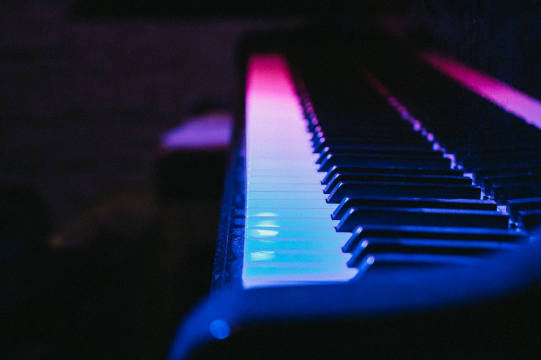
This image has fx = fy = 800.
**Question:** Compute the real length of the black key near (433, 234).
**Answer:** ~8.9 centimetres.

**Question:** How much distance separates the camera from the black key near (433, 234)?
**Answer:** ~40.0 centimetres.

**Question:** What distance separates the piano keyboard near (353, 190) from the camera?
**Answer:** ~46.1 centimetres.

